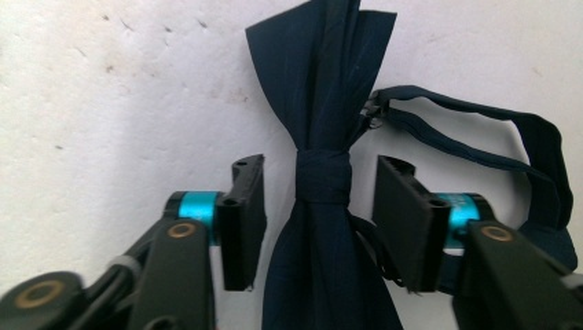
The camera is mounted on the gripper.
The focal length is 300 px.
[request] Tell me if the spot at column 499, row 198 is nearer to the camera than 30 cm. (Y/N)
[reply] Y
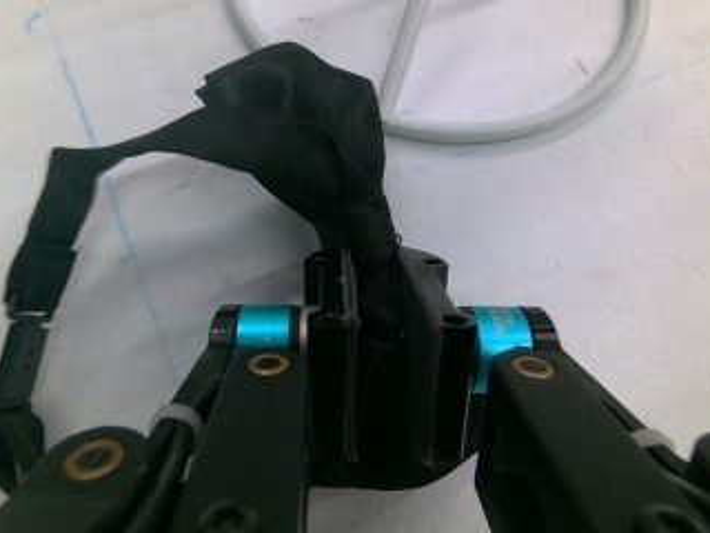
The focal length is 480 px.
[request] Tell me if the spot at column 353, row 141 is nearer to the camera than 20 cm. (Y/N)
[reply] Y
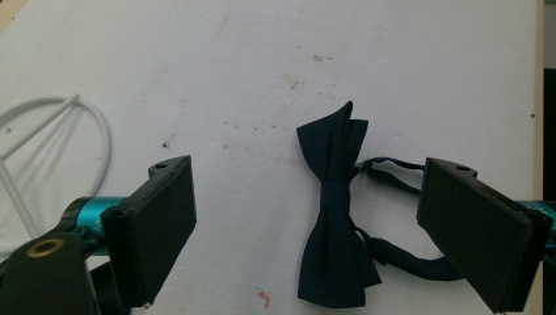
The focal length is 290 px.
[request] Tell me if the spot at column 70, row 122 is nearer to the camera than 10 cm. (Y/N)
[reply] N
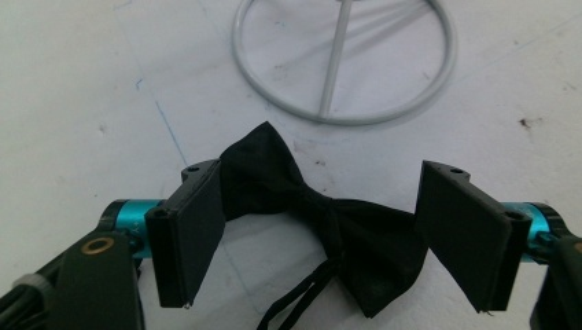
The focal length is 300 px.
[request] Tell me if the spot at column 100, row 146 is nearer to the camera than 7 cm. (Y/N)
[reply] N
